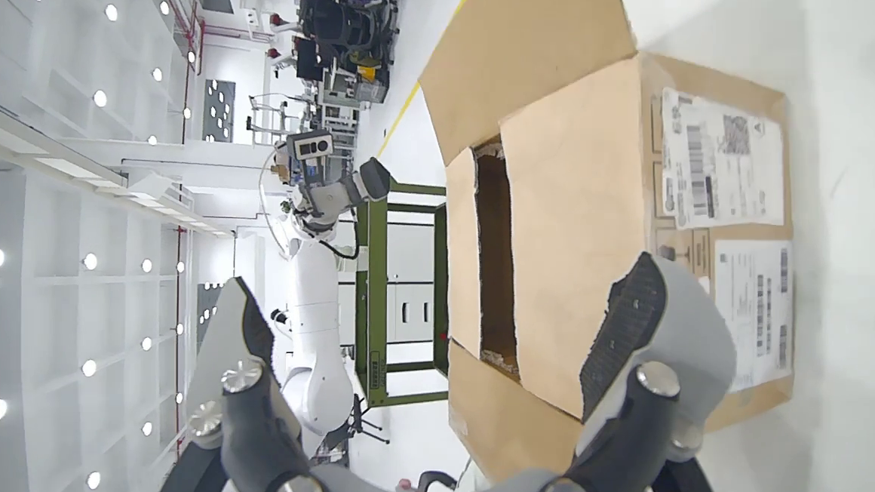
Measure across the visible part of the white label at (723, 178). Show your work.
Physical size ~ 7.5 cm
Endpoints: (722, 105), (724, 225)
Apparent size = sqrt((724 - 722)**2 + (225 - 105)**2) = 120 px
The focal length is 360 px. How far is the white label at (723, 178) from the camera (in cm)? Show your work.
Depth = focal length * physical size / apparent size = 360 * 7.5 / 120 = 22.5 cm
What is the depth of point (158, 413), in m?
5.79
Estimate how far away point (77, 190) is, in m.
4.38
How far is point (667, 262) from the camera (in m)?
0.09
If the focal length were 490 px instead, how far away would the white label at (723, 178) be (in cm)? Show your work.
Depth = focal length * physical size / apparent size = 490 * 7.5 / 120 = 30.6 cm
